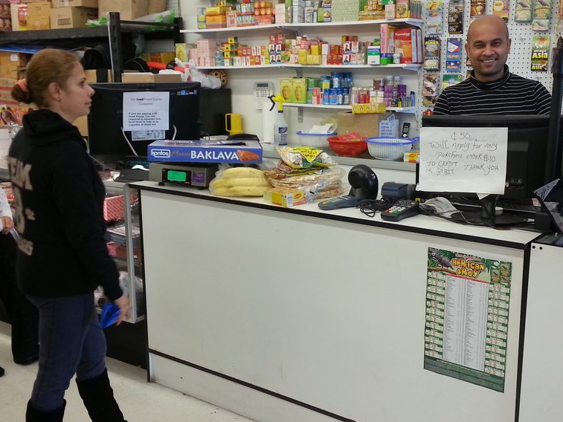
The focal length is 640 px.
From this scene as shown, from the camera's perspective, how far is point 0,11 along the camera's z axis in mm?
5936

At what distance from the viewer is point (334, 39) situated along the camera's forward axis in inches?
186

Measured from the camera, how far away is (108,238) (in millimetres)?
3169

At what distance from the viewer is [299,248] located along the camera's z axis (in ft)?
7.98

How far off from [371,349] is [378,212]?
0.50m

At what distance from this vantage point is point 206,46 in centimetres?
523

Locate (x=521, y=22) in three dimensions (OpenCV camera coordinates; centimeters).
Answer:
(150, -118, 389)

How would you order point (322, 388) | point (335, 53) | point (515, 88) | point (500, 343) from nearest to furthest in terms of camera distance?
point (500, 343) → point (322, 388) → point (515, 88) → point (335, 53)

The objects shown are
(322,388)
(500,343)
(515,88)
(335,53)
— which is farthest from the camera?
(335,53)

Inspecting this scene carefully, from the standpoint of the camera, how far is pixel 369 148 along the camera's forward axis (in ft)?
13.0

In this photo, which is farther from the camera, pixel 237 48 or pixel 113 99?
pixel 237 48

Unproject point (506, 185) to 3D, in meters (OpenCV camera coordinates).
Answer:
(0.74, -0.08, 2.05)

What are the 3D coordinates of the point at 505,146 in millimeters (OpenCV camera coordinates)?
(717, -206, 2000)

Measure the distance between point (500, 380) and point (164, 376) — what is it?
5.55 feet

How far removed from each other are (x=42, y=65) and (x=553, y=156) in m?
1.66

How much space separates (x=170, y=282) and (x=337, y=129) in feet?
6.76

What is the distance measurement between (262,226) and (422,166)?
28.5 inches

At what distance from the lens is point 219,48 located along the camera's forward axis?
17.3 ft

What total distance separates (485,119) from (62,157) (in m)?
1.34

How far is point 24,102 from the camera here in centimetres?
222

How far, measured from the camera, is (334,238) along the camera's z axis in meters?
2.32

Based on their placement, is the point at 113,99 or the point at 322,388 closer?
the point at 322,388

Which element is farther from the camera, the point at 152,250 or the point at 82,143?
the point at 152,250
